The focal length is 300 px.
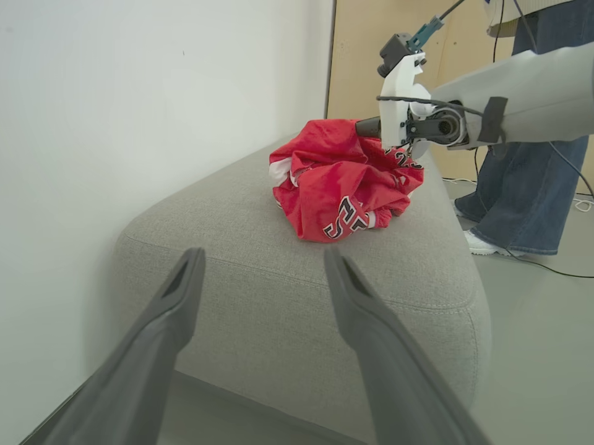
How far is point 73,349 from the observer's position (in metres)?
0.491

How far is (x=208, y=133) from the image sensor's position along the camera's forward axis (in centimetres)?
72.9

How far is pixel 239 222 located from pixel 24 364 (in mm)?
391

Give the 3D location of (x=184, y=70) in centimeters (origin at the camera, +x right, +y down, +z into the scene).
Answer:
(-23.3, -31.7, 59.7)

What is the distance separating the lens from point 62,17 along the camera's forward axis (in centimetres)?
35.7

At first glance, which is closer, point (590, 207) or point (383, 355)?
point (383, 355)

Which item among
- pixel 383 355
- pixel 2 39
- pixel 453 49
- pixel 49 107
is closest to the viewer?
pixel 383 355

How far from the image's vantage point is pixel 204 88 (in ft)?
2.218

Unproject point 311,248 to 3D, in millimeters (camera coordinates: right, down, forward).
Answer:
(19, 34, 398)

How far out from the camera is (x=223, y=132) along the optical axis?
0.796m

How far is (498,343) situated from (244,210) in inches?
27.14

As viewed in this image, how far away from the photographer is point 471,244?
1060 millimetres

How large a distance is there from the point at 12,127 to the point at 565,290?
1370 millimetres

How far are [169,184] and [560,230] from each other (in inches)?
46.07

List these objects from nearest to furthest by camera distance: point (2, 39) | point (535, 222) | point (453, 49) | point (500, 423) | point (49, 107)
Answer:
point (2, 39) → point (49, 107) → point (500, 423) → point (535, 222) → point (453, 49)

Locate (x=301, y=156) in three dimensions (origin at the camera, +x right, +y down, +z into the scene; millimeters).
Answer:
(6, -94, 432)

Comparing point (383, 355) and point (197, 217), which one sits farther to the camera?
point (197, 217)

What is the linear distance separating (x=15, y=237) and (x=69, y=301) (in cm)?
14.8

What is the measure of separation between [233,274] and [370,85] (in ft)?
5.461

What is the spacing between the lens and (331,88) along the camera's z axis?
1799mm

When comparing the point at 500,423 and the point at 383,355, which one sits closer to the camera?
the point at 383,355

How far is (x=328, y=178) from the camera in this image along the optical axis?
0.377 metres

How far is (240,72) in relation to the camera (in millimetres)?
810
